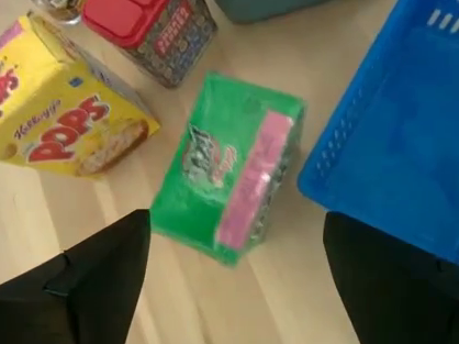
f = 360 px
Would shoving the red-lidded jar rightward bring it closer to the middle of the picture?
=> Yes.
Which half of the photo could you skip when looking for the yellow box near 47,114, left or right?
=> Right.
